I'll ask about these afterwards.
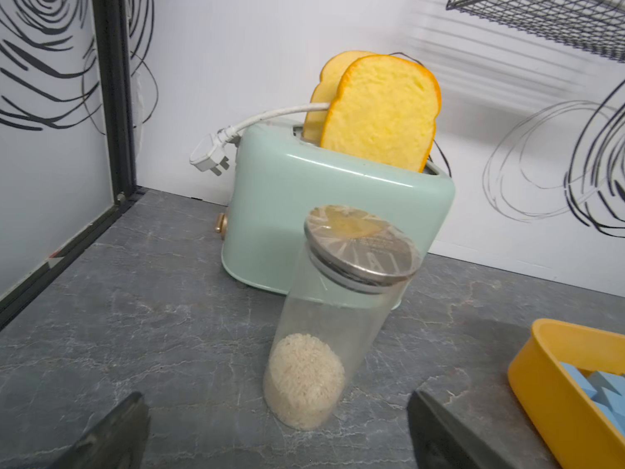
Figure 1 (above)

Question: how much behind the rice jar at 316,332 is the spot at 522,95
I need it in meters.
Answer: approx. 0.309 m

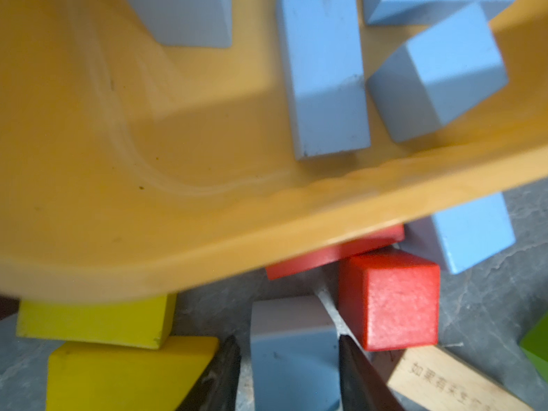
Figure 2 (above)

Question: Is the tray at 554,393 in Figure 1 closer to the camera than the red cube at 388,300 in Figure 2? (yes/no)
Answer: no

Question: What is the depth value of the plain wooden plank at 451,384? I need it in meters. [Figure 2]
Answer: approx. 0.099 m

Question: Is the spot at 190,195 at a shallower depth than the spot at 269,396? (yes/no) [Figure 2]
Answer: no

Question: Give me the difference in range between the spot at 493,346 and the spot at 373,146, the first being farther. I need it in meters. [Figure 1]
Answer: approx. 0.096 m

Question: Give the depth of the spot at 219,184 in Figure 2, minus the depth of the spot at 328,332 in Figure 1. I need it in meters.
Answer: -0.067 m

